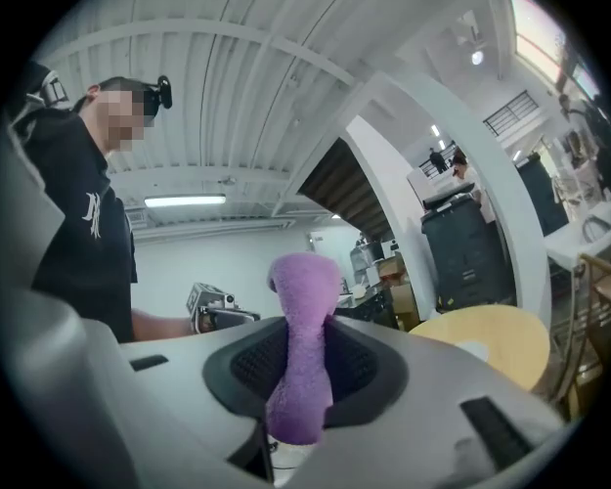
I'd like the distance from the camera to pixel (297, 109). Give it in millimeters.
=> about 1309 mm
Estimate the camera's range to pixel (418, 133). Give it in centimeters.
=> about 349.1 cm
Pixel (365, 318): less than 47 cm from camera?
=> no
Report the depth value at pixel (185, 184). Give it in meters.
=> about 1.771 m
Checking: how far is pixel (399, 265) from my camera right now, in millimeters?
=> about 1670 mm
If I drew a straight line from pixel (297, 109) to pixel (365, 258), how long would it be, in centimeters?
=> about 236.3 cm
